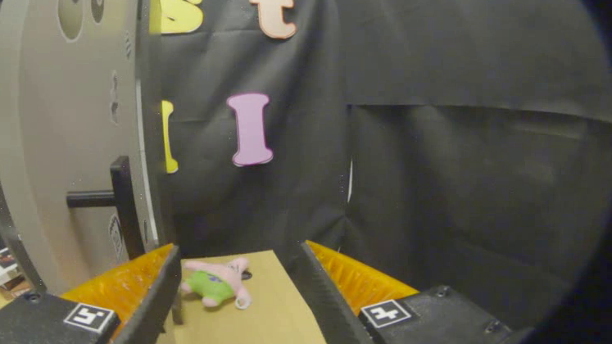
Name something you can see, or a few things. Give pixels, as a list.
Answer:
- dark bar handle (106, 196)
- grey shoe cabinet door (65, 117)

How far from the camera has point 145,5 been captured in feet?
0.945

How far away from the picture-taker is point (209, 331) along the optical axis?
0.543 meters

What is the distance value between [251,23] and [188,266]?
983 millimetres

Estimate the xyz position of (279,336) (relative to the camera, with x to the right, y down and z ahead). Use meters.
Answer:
(-0.023, 0.497, 0.562)

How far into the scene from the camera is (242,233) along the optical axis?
40.12 inches

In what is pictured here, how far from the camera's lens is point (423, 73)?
2.336 feet

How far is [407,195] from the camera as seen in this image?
86.8 centimetres

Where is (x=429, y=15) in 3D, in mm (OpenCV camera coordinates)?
(440, -510, 609)

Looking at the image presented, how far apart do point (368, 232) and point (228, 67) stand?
0.899 metres

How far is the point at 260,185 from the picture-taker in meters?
0.991

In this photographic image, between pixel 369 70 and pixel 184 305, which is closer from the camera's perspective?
pixel 184 305

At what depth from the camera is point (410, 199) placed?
85.8 centimetres

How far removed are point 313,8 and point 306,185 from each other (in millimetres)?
815

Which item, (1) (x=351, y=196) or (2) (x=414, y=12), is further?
(1) (x=351, y=196)

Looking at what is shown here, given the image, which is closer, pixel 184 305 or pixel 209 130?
pixel 184 305

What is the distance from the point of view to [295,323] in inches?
24.36

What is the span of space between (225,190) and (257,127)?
11.59 inches
